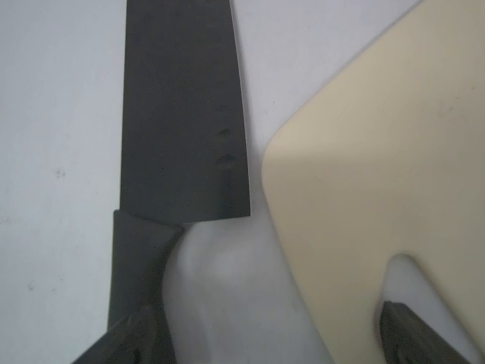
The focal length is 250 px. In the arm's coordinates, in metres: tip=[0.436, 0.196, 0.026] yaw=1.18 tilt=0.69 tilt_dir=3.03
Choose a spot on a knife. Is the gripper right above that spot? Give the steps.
Knife: at (182, 93)
Spot straight below the gripper: (254, 299)
Gap right in the picture ≈ -0.036 m
Gap up in the picture ≈ 0.091 m
Picture right, in the arm's axes = (cos(yaw), sin(yaw)) = (cos(1.18), sin(1.18)) = (0.381, 0.925)
Picture up, in the arm's axes = (-sin(yaw), cos(yaw)) = (-0.925, 0.381)
Move = gap right · picture right + gap up · picture up = -0.036 · (0.381, 0.925) + 0.091 · (-0.925, 0.381) = (-0.098, 0.001) m
New position = tip + move = (0.436, 0.196) + (-0.098, 0.001) = (0.338, 0.197) m
Length of the move = √((-0.098)² + 0.001²) = 0.098 m
Lined up (within 0.02 m)? 0.098 ≥ 0.02, so no
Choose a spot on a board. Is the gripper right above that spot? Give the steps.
Board: at (434, 132)
Spot straight below the gripper: (254, 299)
Gap right in the picture ≈ 0.074 m
Gap up in the picture ≈ 0.064 m
Picture right, in the arm's axes = (cos(yaw), sin(yaw)) = (cos(1.18), sin(1.18)) = (0.381, 0.925)
Picture up, in the arm's axes = (-sin(yaw), cos(yaw)) = (-0.925, 0.381)
Move = gap right · picture right + gap up · picture up = 0.074 · (0.381, 0.925) + 0.064 · (-0.925, 0.381) = (-0.031, 0.093) m
New position = tip + move = (0.436, 0.196) + (-0.031, 0.093) = (0.405, 0.289) m
Length of the move = √((-0.031)² + 0.093²) = 0.098 m
Lined up (within 0.02 m)? 0.098 ≥ 0.02, so no
